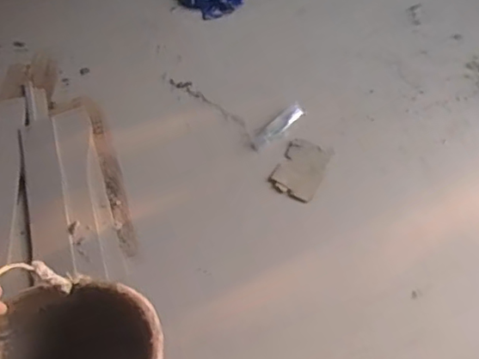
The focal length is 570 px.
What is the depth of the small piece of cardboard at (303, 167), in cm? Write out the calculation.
Edge pixels: (313, 143), (286, 196)
Actual size ≈ 17.1 cm
Apparent size = √((313 - 286)² + (196 - 143)²) = 59 px
Distance from the camera = focal length · actual size / apparent size = 570 · 17.1 / 59 = 165.2 cm
